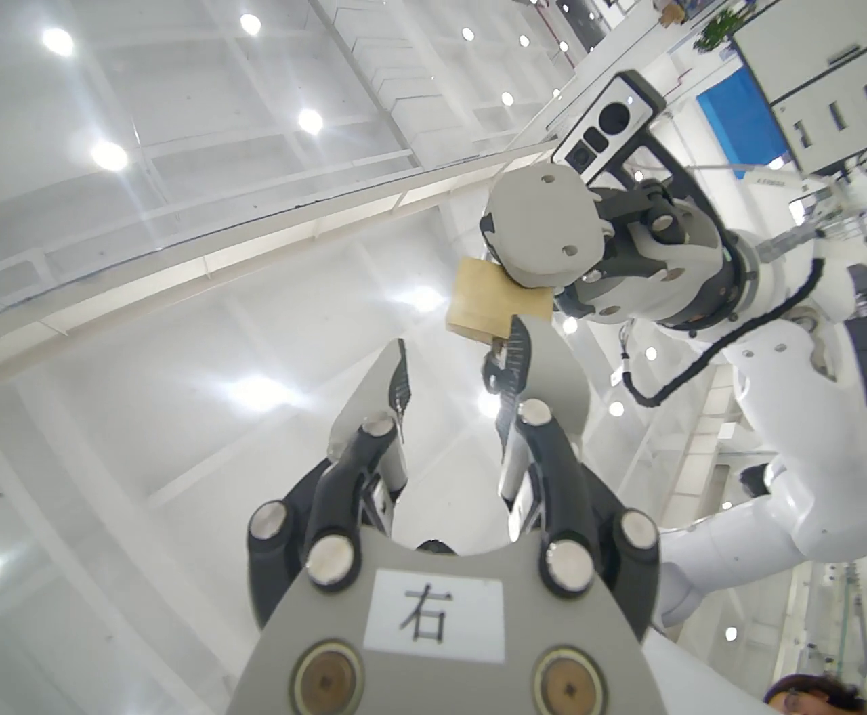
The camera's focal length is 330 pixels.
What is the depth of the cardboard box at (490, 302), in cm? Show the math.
Actual size ≈ 4.6 cm
Opposite edges: (452, 293), (551, 318)
Apparent size = √((551 - 452)² + (318 - 293)²) = 102 px
Distance = focal length × actual size / apparent size = 330 × 4.6 / 102 = 14.9 cm
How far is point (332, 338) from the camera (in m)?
2.952
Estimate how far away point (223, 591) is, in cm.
206.2
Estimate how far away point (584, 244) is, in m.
0.136
